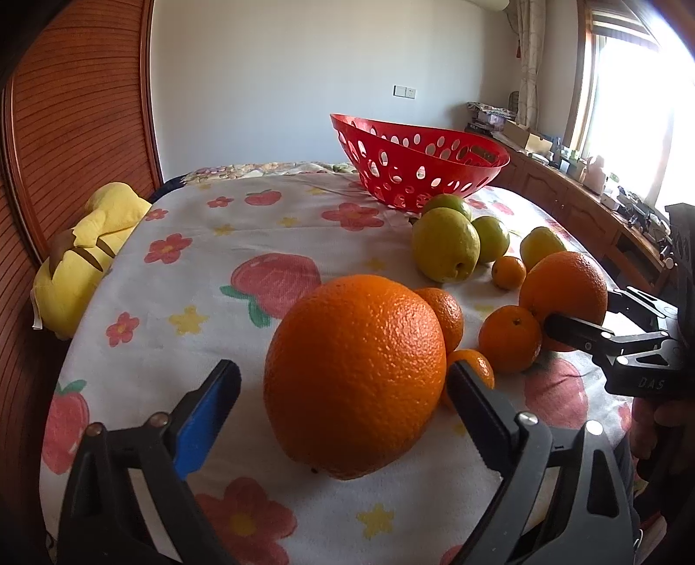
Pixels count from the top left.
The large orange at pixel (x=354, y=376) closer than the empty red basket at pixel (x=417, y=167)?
yes
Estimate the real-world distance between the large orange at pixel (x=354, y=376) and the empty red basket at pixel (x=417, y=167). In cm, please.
23.0 cm
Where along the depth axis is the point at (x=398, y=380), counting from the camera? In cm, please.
8.0 cm
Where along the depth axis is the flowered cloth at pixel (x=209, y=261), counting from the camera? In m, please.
0.223 m
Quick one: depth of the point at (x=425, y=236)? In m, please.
0.201 m
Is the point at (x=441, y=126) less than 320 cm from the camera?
yes
